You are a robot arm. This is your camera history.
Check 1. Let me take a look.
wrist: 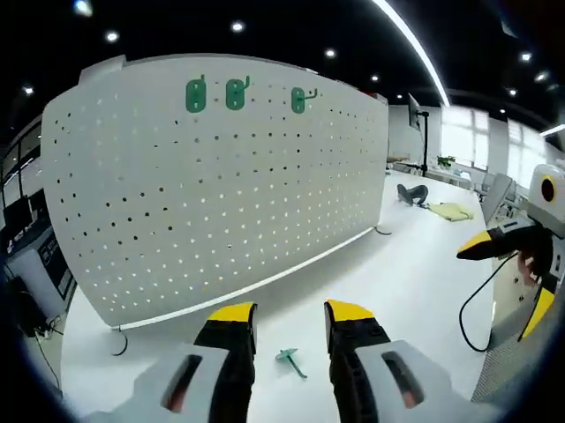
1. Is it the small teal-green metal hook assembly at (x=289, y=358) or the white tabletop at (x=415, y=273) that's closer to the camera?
small teal-green metal hook assembly
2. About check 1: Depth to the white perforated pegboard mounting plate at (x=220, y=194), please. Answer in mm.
234
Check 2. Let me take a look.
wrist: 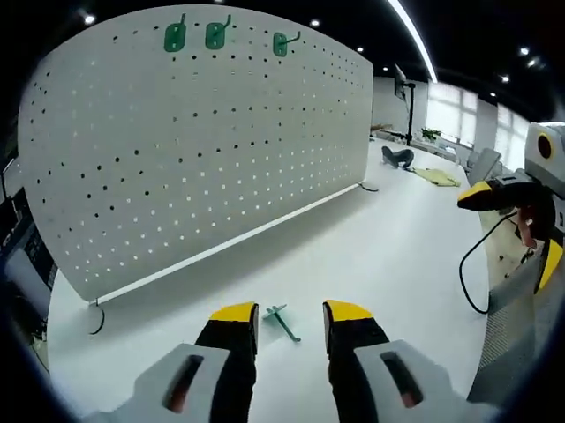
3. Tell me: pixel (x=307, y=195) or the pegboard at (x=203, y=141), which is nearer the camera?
pegboard at (x=203, y=141)
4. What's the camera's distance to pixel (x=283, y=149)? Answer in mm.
288
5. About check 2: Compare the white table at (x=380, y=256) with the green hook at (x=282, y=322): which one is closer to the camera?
green hook
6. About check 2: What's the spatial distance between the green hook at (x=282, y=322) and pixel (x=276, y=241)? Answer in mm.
150
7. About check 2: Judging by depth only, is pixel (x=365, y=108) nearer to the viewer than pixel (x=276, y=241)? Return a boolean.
False
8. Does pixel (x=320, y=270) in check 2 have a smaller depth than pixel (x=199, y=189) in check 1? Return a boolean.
False
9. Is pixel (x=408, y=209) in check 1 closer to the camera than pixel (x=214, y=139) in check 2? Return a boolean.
False
